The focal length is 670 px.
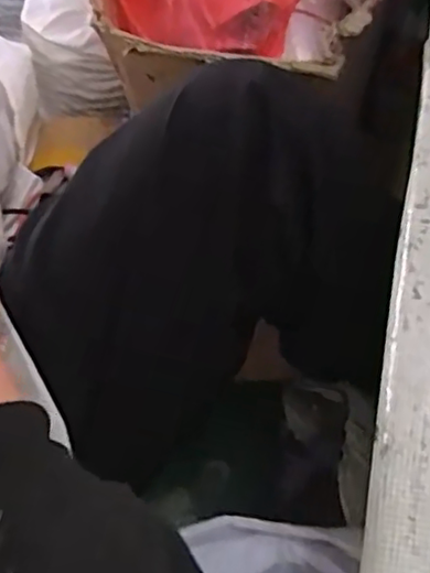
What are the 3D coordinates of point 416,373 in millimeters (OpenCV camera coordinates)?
(82, 35, 270)

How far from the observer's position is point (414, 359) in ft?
0.90

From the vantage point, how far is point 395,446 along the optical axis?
10.10 inches

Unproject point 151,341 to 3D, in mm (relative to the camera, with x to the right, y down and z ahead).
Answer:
(-40, 34, 437)

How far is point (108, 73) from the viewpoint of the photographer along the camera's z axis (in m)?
0.78

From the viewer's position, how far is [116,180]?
1.323 feet

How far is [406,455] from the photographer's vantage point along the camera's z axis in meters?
0.25

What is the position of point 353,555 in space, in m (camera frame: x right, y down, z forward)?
(0.070, 0.134, 0.344)

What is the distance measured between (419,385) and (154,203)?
20.3 centimetres

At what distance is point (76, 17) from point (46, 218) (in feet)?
1.51

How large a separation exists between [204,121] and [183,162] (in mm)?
28

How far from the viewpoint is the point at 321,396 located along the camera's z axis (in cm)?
73.4

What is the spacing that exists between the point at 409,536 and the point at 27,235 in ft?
0.93

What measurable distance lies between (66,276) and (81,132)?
45.6 cm

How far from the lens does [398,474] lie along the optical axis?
0.824 ft

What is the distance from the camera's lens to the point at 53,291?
426mm

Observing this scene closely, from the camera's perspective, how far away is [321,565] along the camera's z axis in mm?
350
